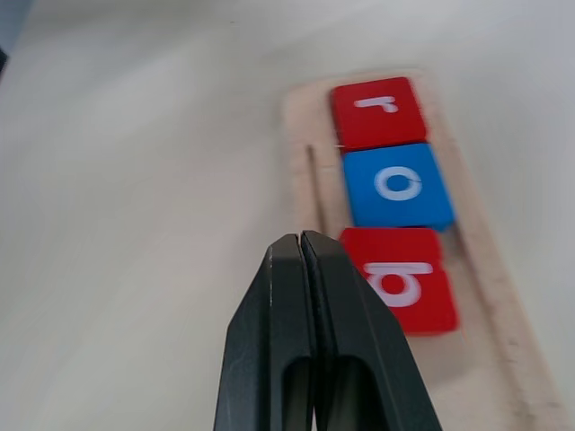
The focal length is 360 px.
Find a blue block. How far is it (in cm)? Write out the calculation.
Position in the image: (396, 188)
Endpoints: (349, 198), (444, 184)
Size in pixels = √((444 − 349)² + (198 − 184)²) = 96 px
Physical size ≈ 3.2 cm
Depth = focal length × physical size ÷ size in pixels = 360 × 3.2 ÷ 96 = 12.0 cm
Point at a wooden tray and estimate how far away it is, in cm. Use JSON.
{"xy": [483, 370], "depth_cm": 10.3}
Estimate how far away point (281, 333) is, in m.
0.060
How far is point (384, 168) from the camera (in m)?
0.127
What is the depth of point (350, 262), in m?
0.075
